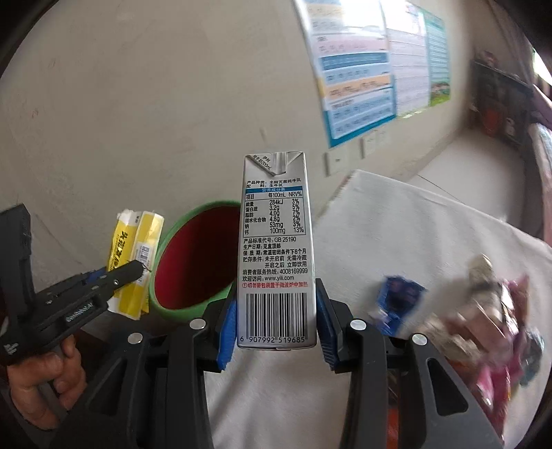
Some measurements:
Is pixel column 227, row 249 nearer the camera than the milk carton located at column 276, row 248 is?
No.
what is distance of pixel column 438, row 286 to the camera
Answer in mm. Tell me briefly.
The depth of pixel column 438, row 286 is 214 millimetres.
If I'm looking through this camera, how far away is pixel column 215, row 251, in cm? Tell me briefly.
The depth of pixel column 215, row 251 is 46.8 centimetres.
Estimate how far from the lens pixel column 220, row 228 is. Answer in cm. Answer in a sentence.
Pixel column 220, row 228 has a depth from the camera of 43.2 centimetres.
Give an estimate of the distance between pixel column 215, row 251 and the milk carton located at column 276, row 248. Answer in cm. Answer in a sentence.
The segment joining pixel column 215, row 251 and the milk carton located at column 276, row 248 has a length of 39.0 centimetres.
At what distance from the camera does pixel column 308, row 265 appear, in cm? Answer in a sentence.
The distance between the lens and pixel column 308, row 265 is 10.1 centimetres.
